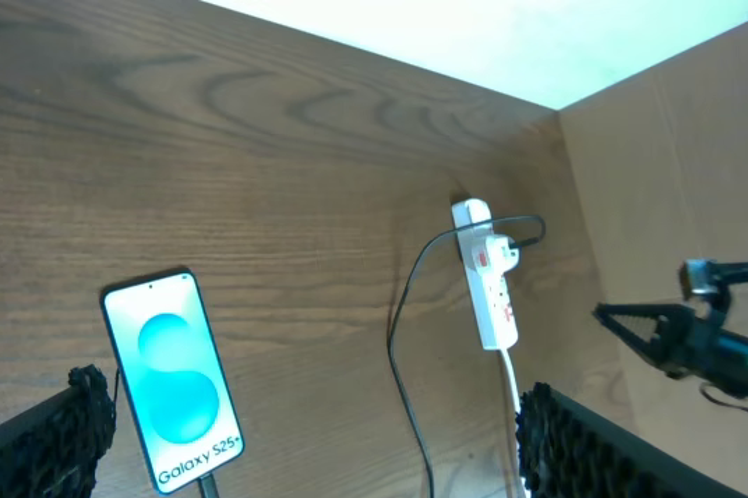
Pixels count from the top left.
the phone breadth: 73mm
the phone estimated length: 158mm
the white adapter camera range: 573mm
